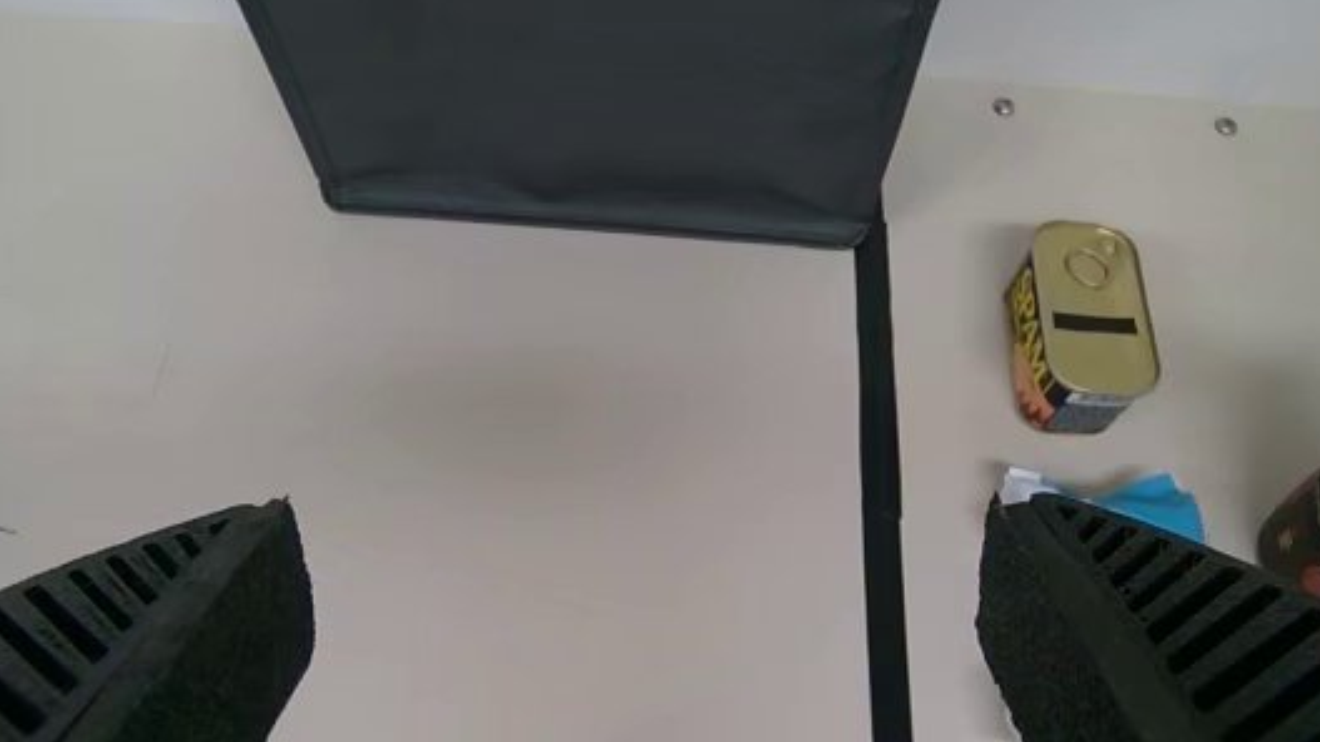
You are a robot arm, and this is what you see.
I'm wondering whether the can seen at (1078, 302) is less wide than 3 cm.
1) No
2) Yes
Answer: 1) No
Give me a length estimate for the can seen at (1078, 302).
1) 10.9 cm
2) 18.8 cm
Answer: 1) 10.9 cm
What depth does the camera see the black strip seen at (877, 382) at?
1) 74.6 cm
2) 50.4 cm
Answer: 2) 50.4 cm
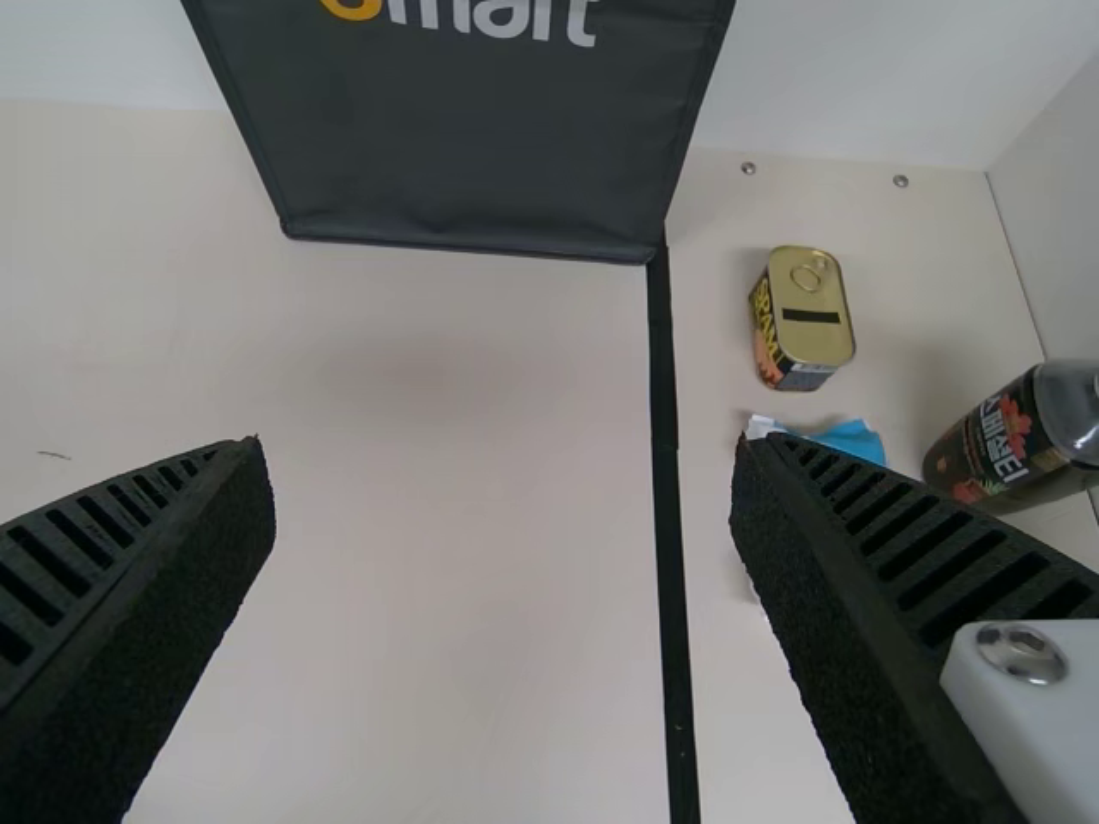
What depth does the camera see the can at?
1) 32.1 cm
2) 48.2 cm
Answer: 2) 48.2 cm
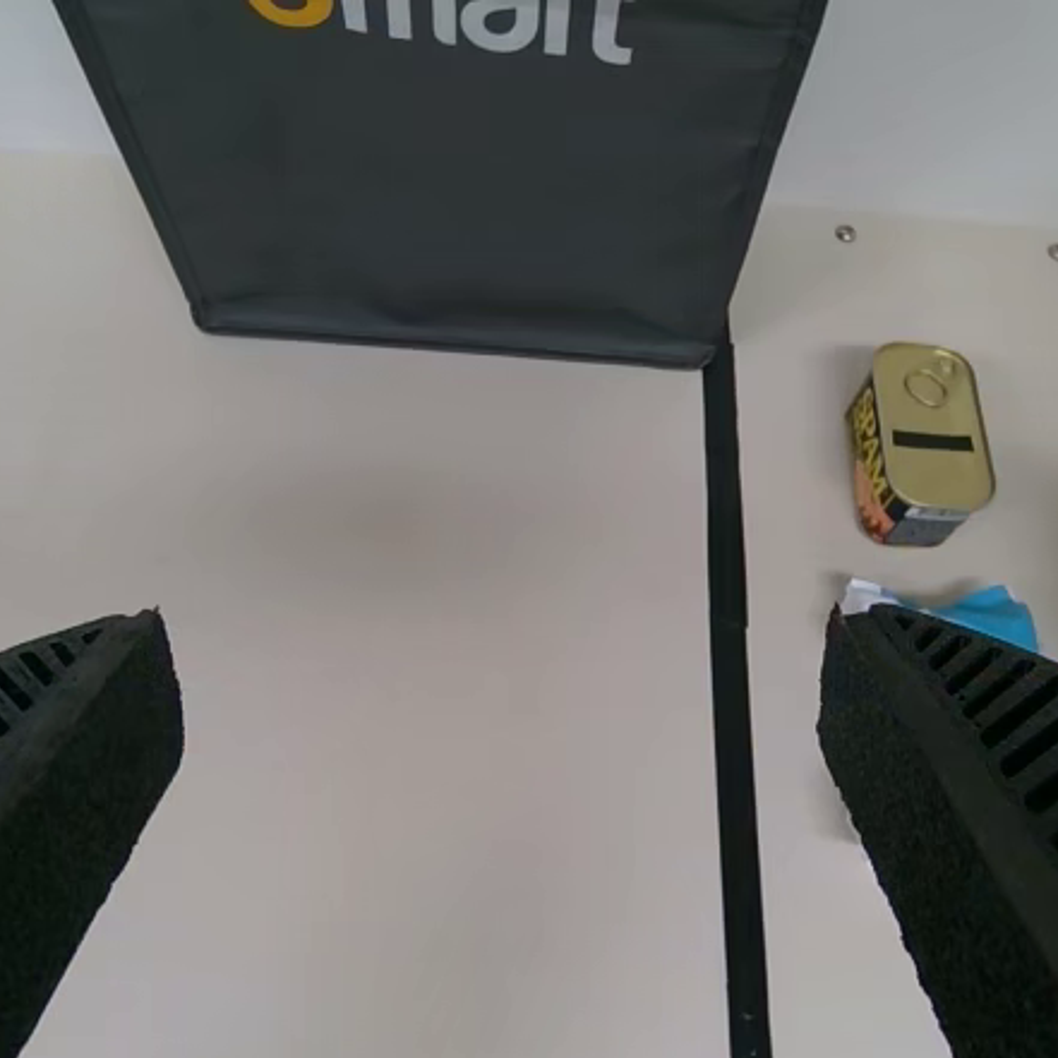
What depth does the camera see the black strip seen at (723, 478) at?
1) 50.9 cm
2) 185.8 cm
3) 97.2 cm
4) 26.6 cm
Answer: 1) 50.9 cm
